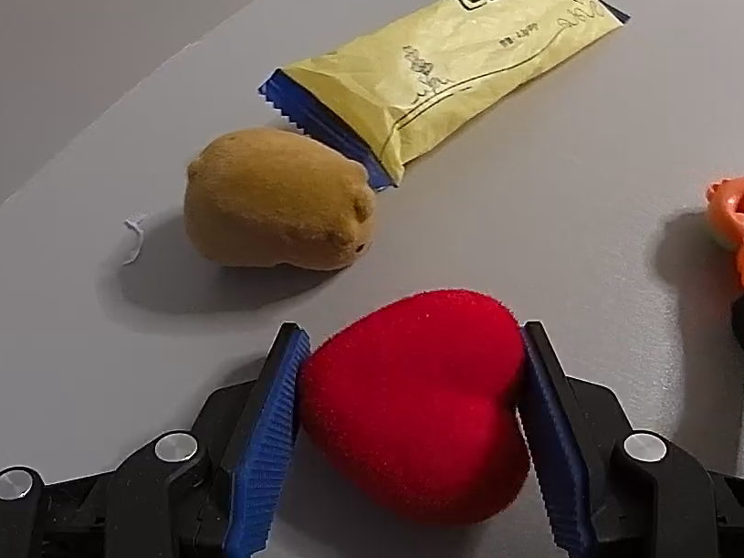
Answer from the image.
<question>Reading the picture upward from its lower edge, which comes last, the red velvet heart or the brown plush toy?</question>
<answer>the brown plush toy</answer>
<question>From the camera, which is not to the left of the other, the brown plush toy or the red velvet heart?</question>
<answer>the red velvet heart</answer>
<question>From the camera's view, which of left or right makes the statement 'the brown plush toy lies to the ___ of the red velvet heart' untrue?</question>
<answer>right</answer>
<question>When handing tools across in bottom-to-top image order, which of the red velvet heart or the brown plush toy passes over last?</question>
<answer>the brown plush toy</answer>
